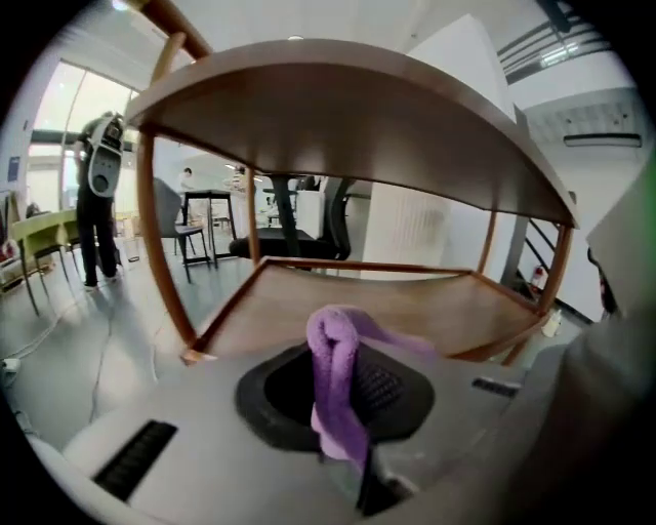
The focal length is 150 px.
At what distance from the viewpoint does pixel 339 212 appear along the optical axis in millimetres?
646

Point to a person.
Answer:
[98, 206]

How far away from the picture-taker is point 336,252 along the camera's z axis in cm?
68.6

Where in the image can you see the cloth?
(337, 380)

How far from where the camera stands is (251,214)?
30.0 centimetres
